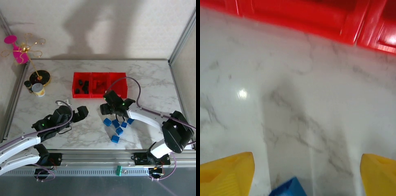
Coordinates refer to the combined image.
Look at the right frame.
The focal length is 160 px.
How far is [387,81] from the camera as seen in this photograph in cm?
16.7

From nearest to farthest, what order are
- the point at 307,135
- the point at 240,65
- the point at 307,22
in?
the point at 307,22
the point at 307,135
the point at 240,65

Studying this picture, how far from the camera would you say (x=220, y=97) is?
0.642 feet

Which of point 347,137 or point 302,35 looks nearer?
point 347,137

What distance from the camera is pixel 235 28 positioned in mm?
203

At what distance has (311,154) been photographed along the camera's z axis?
17.1 cm

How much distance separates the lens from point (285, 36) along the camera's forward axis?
0.628 feet

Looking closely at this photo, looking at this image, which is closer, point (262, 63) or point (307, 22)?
point (307, 22)

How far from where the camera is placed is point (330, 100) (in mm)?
175

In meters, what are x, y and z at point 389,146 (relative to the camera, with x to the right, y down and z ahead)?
(0.094, 0.050, 0.160)

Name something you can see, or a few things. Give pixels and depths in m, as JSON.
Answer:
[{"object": "containers", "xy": [351, 24], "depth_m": 0.137}]

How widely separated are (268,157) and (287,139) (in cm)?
2.9

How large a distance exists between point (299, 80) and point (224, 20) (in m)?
0.125

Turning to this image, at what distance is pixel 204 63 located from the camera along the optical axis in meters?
0.204

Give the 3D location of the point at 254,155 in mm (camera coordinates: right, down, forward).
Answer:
(-48, 65, 181)

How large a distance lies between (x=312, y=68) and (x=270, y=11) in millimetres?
71

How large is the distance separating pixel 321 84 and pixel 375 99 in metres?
0.060

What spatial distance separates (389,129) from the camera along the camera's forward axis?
162 millimetres
